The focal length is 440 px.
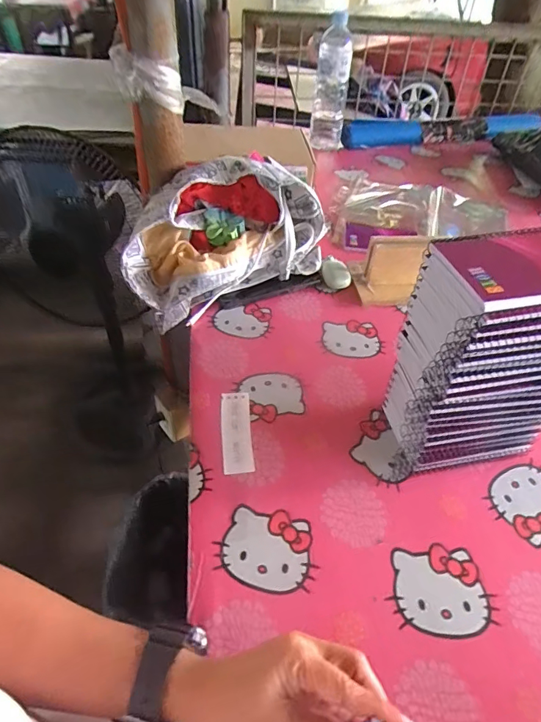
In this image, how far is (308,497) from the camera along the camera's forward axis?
0.438 metres

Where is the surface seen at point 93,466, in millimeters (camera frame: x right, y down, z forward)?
(-574, 344, 1425)

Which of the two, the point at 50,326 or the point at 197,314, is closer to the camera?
the point at 197,314

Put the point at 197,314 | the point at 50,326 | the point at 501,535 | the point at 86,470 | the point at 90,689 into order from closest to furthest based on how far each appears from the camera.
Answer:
the point at 90,689
the point at 501,535
the point at 197,314
the point at 86,470
the point at 50,326

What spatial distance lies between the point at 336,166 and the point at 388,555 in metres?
0.935

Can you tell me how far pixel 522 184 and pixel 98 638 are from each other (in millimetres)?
1132

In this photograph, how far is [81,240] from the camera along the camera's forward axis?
1056mm

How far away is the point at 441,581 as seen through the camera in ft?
1.271

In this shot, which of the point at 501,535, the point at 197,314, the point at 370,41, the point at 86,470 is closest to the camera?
the point at 501,535

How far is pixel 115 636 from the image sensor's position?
306mm

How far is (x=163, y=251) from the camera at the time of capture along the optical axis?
64.7 centimetres

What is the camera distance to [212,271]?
24.05 inches

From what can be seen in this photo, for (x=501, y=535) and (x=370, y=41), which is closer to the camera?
(x=501, y=535)

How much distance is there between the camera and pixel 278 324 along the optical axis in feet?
2.042

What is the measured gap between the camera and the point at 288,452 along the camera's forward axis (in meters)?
0.476

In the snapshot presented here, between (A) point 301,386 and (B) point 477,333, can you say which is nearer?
(B) point 477,333

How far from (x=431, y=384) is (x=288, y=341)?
0.845ft

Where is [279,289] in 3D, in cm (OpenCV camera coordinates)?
(1.3, -10.9, 66.4)

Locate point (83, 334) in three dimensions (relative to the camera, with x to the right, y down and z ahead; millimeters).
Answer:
(-745, -106, 1746)

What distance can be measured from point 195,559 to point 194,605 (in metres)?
0.037

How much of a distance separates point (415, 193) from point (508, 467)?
2.167 feet

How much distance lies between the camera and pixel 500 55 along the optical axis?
1.196 m
